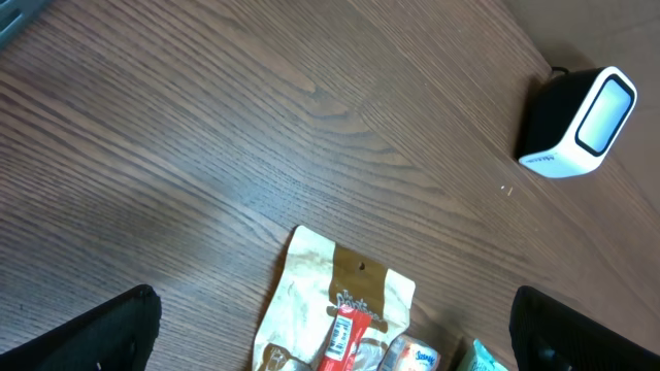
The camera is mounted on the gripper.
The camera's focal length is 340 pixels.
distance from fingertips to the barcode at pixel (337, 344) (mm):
199
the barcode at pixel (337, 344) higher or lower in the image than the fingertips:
lower
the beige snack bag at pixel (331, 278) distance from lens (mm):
285
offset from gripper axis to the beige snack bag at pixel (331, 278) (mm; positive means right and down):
[+1, +124]
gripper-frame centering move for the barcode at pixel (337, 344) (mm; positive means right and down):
[+6, +162]
